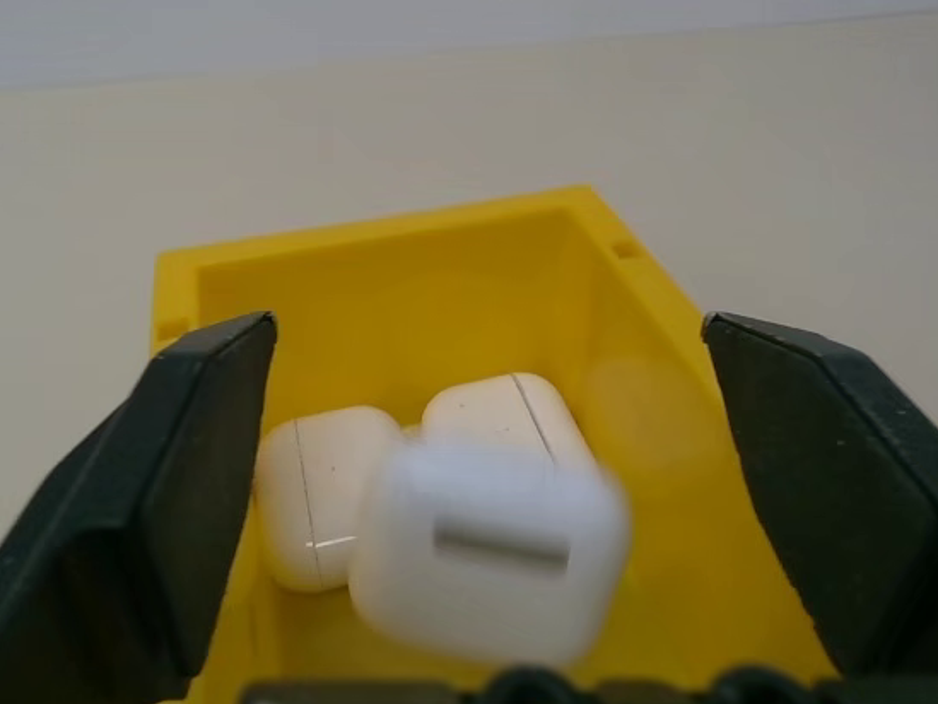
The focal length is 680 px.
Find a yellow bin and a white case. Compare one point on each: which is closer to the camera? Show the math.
Yellow bin: pixel (402, 344), depth ≈ 18.7 cm
White case: pixel (492, 549), depth ≈ 13.3 cm
Compare the depths: 13.3 < 18.7
Closer to the camera: white case
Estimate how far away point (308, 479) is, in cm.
17.1
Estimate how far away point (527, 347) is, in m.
0.201
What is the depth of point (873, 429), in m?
0.067
